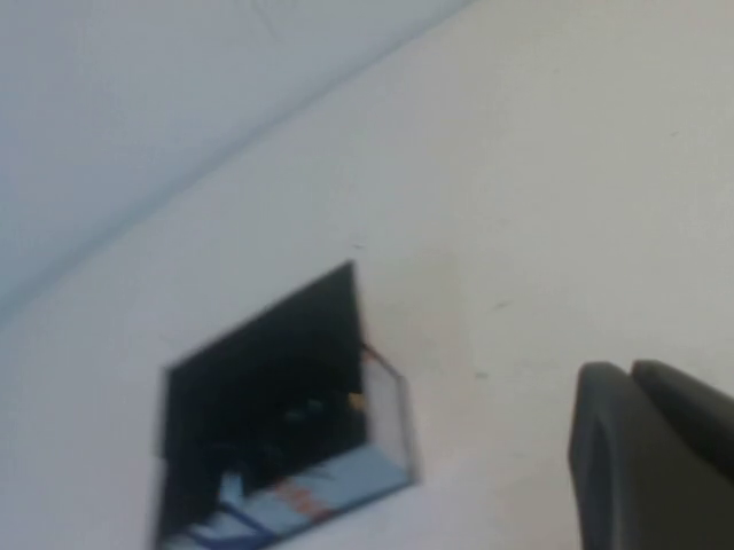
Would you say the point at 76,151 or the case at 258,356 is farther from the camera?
That's the point at 76,151.
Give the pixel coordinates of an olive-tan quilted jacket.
The camera can't see the olive-tan quilted jacket from here.
